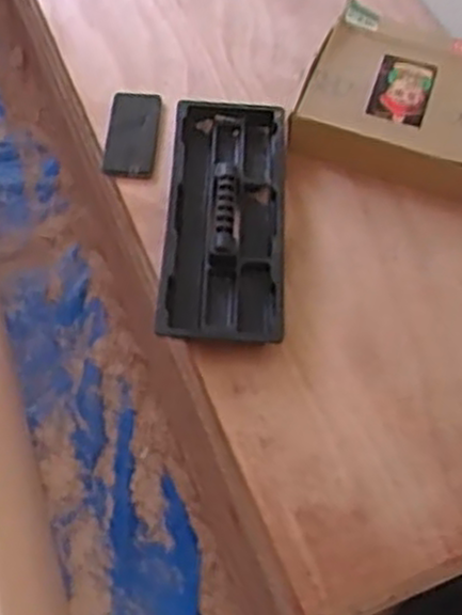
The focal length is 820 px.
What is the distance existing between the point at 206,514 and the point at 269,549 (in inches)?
9.98

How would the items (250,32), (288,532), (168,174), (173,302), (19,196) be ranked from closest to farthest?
(288,532) → (173,302) → (168,174) → (250,32) → (19,196)

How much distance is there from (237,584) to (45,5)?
0.95 m

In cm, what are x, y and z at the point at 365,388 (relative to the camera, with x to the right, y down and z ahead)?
(16.0, 9.6, 100.1)

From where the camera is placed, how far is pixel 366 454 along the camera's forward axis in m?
0.95

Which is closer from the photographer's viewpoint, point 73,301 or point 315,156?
point 315,156

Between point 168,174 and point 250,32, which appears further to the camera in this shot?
point 250,32

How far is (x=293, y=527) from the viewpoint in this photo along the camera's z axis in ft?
2.99

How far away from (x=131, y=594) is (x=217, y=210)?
53.7cm

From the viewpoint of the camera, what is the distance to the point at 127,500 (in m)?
1.21

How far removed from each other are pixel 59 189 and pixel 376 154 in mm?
630

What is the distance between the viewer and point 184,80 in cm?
119.5

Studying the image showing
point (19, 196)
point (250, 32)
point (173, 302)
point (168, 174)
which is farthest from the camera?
point (19, 196)

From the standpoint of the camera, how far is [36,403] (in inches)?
50.53

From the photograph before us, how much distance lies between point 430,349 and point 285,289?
192mm

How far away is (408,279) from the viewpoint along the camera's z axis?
3.477 feet

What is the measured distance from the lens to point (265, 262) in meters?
1.05

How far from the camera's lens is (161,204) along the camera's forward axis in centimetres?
110.0

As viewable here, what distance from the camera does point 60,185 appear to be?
1.47 m

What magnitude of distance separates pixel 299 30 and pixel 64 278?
562mm

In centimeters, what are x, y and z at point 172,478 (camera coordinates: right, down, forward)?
(-8.6, 24.9, 121.5)

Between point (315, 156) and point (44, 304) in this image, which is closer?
point (315, 156)

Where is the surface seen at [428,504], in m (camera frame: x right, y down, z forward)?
(0.215, 0.214, 0.924)
